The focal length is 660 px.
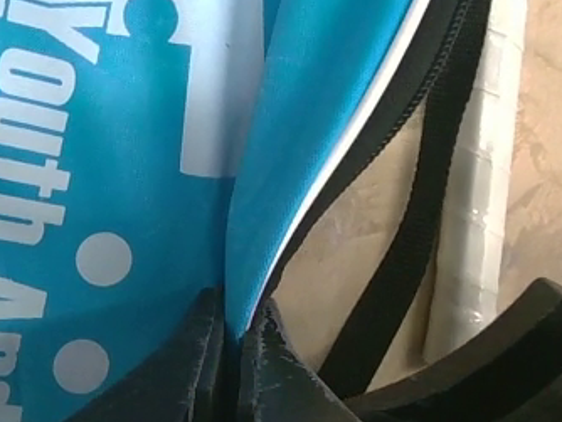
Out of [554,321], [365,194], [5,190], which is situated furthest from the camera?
[365,194]

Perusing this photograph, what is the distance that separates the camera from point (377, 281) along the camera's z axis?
25.9 centimetres

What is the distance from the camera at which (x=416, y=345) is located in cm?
27.7

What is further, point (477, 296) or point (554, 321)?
point (477, 296)

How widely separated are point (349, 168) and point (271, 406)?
0.057 meters

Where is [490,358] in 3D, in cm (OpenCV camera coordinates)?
(5.5, 3.9, 17.3)

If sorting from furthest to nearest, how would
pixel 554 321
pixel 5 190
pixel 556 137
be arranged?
pixel 556 137
pixel 554 321
pixel 5 190

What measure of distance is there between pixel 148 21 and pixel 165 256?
52mm

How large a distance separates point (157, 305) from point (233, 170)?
1.38 inches

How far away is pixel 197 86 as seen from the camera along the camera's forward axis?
0.148 meters

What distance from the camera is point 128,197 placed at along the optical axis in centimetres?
14.4

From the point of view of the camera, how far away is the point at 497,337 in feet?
0.583

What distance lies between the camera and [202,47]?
148mm

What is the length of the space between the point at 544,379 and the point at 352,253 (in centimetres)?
10.1

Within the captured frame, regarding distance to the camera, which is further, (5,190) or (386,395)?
(386,395)

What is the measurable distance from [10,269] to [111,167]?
3.0 centimetres

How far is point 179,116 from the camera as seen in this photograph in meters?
0.147

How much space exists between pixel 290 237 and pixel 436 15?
0.180ft

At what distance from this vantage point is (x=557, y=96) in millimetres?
330

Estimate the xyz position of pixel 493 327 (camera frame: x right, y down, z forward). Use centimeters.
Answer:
(5.9, 3.2, 18.2)

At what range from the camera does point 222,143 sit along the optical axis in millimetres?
151

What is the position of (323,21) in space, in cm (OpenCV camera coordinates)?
(0.9, -4.0, 13.9)

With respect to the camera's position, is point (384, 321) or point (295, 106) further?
point (384, 321)
